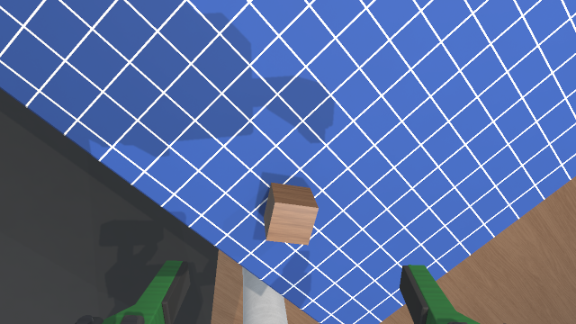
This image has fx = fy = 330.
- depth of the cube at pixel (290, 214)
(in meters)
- 0.211 m
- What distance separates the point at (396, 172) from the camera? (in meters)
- 0.242 m
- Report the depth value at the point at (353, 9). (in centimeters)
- 19.6 cm
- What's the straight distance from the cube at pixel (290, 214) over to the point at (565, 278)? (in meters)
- 2.056 m
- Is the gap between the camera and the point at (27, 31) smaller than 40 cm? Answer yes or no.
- yes
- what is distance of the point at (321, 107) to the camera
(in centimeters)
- 21.6 cm
